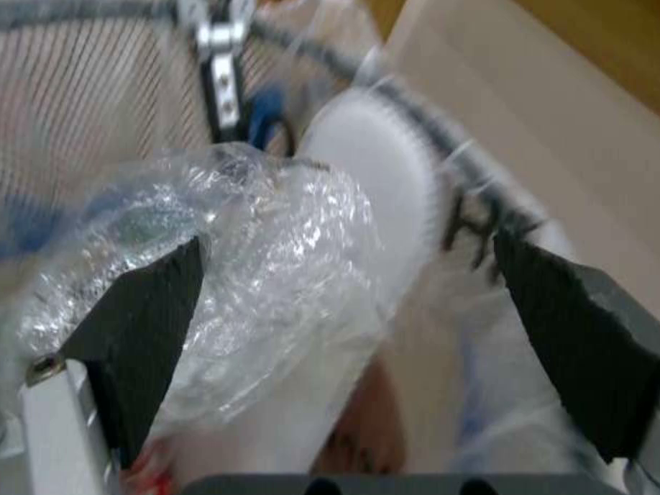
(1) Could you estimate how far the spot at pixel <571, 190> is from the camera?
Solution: about 43.9 inches
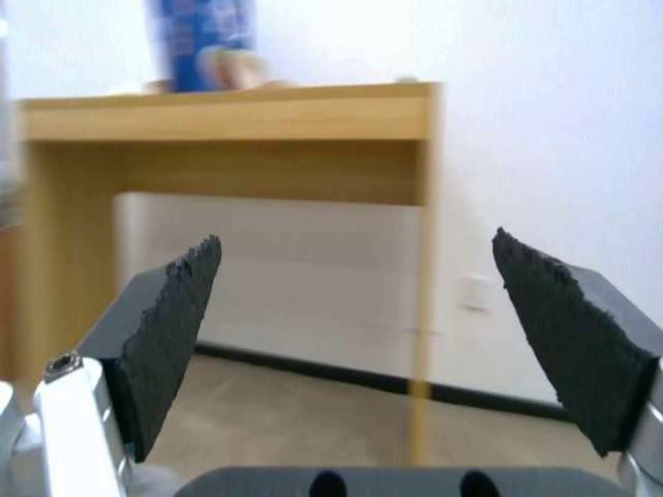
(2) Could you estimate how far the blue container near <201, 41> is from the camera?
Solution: about 42.0 inches
